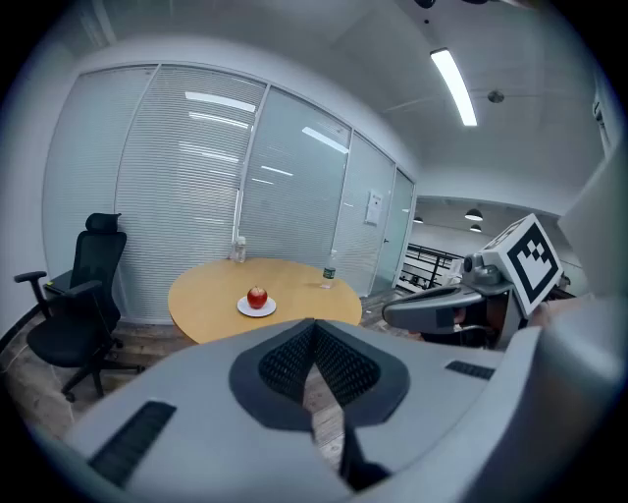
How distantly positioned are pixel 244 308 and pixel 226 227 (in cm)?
85.2

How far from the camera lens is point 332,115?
4.324 ft

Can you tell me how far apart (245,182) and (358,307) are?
3.979 feet

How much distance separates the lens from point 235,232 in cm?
113.8

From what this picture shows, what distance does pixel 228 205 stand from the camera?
1.062 metres

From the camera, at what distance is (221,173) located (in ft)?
3.167

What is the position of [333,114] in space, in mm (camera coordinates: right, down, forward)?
(209, -1533, 1312)

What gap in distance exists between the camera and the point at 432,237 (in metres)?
3.616

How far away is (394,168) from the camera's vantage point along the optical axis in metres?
2.145

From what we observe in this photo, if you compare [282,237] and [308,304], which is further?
[282,237]

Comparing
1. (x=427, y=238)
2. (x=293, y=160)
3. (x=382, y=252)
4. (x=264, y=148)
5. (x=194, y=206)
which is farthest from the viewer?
(x=427, y=238)

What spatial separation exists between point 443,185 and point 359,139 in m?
2.148

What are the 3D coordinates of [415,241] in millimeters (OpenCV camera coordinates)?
(3064, -286, 3986)

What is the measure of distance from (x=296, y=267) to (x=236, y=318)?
678 millimetres

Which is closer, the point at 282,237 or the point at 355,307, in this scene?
the point at 355,307

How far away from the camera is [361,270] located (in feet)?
7.125

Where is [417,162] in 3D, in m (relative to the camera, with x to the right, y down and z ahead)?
(2.246, -1.923, 2.569)

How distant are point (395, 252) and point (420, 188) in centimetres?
157.4

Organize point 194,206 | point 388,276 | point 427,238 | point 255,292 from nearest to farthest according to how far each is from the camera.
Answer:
point 255,292 → point 194,206 → point 388,276 → point 427,238

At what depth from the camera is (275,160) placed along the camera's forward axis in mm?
1168

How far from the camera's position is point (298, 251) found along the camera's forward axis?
1497 millimetres

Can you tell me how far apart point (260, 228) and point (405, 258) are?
11.520 ft

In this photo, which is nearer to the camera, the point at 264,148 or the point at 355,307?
the point at 355,307
